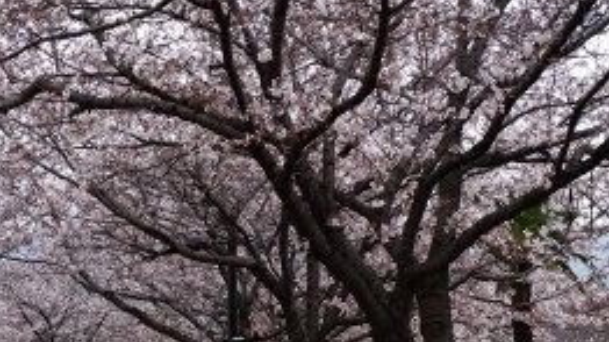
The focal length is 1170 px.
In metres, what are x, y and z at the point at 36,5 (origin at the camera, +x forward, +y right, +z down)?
(8.46, -1.92, -1.17)

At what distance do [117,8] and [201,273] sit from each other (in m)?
18.2

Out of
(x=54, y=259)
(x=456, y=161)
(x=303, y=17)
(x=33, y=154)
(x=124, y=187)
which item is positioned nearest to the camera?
(x=456, y=161)

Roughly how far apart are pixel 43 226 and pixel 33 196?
2.04 m

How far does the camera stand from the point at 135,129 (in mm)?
13922

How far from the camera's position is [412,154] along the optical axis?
1106 centimetres

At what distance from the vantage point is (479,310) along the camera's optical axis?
19.9 meters

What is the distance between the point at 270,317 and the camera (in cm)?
2322

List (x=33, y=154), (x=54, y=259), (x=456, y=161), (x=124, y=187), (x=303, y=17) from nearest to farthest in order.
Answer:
(x=456, y=161) < (x=303, y=17) < (x=33, y=154) < (x=124, y=187) < (x=54, y=259)

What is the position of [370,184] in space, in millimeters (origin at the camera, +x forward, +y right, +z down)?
(13136, 740, 158)

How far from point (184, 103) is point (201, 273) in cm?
1721

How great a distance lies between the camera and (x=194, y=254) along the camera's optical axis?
13694 mm

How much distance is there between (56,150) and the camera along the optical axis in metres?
13.9

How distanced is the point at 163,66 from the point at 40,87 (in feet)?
6.20

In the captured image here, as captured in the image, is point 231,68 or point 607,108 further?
point 607,108

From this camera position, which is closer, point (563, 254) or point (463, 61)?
point (463, 61)

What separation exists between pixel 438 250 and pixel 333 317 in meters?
6.46

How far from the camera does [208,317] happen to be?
84.4 ft

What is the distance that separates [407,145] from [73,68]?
3356 millimetres

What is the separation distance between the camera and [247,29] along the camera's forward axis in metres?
9.30

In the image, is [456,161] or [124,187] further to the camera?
[124,187]

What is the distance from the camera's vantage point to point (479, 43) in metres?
10.7

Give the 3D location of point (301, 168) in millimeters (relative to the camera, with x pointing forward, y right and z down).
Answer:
(9053, -27, -16)
